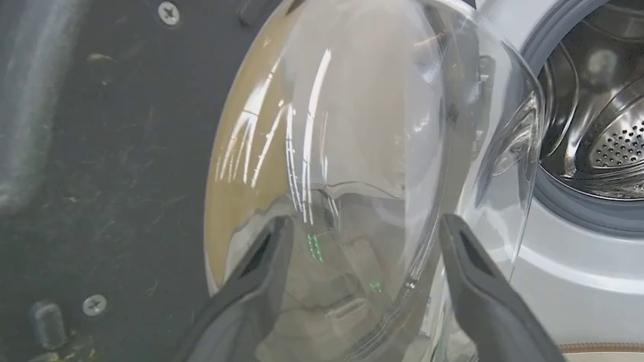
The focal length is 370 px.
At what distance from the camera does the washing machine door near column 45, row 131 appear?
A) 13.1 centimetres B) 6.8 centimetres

A

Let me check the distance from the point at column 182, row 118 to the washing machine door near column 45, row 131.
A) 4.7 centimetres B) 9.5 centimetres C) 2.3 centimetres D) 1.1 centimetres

A

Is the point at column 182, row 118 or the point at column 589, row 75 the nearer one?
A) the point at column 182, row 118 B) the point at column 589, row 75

A

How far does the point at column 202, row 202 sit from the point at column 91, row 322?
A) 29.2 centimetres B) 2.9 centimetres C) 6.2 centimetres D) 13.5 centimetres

C

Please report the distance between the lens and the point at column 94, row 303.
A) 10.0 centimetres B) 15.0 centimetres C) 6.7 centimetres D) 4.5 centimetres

B

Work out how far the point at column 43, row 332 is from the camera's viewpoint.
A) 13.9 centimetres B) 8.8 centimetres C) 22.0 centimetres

A

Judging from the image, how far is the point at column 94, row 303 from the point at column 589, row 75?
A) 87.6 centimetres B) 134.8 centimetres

A

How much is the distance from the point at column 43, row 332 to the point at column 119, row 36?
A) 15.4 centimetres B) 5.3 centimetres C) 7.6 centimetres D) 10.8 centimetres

D

